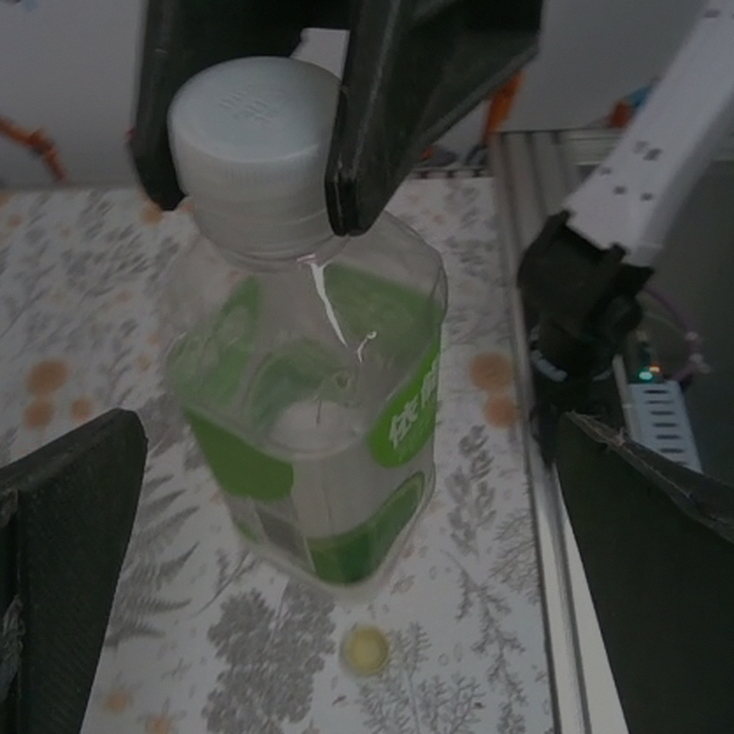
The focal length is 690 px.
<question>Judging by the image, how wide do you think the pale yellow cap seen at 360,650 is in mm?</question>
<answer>33 millimeters</answer>
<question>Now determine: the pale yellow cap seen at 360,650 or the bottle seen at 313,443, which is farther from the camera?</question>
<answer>the pale yellow cap</answer>
